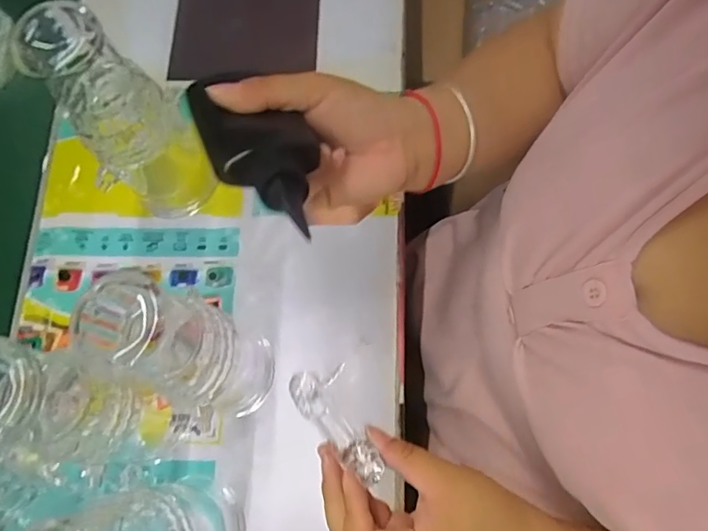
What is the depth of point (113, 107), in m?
0.353
